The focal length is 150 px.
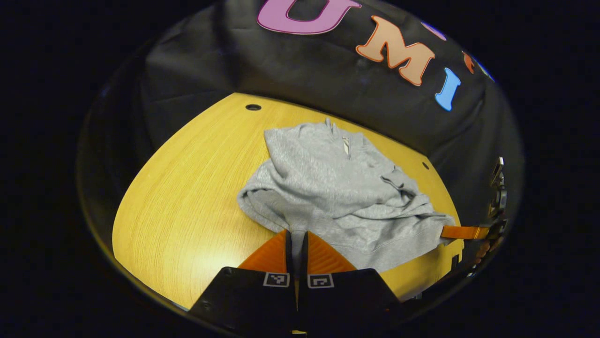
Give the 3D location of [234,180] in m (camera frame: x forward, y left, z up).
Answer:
(0.246, 0.115, -0.017)

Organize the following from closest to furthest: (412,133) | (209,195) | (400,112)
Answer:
(209,195) → (400,112) → (412,133)

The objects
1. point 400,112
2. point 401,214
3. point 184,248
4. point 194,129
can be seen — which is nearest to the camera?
point 184,248

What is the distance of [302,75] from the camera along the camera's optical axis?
38.1 centimetres

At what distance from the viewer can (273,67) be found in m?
0.354

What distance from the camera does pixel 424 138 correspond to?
0.499 meters

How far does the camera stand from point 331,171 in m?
0.252

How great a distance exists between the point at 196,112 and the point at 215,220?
0.478 metres

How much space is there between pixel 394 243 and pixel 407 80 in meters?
0.554

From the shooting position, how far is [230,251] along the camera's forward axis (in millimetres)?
164

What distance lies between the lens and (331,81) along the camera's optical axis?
39.2cm

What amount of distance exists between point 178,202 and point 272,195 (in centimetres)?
16.2

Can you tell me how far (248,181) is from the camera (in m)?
0.238

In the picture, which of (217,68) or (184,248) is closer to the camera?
(184,248)

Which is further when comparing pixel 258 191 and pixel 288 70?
pixel 288 70

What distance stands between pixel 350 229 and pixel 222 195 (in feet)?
0.715

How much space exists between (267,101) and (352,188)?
0.470 metres

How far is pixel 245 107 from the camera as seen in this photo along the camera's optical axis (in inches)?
17.12

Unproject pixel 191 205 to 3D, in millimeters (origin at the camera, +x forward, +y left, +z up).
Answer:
(188, 172, -61)

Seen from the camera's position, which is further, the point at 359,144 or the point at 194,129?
the point at 359,144

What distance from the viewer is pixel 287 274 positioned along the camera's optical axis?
6.6cm

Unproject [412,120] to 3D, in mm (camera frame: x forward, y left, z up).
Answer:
(439, -450, 228)

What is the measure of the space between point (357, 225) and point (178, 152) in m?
0.389
